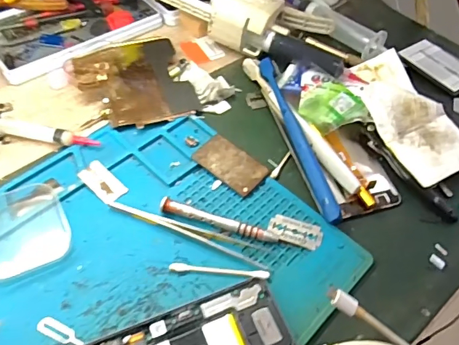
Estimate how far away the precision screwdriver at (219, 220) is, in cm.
34.1
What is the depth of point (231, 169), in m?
0.378
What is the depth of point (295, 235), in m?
0.344
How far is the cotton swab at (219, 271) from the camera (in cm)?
31.9
